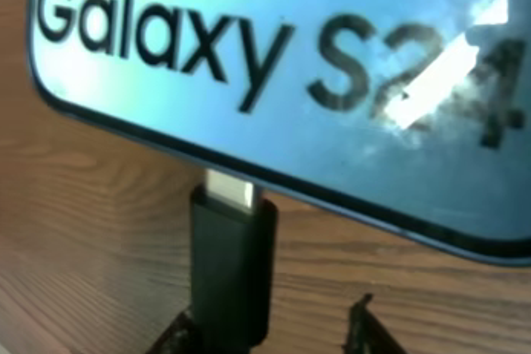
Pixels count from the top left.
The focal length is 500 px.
left/right + up/down from the gripper axis to the phone at (381, 42)
Use m.
=> Right by 0.009m / up by 0.061m
What depth does the camera see the phone at (381, 42) at, in m?
=> About 0.046m
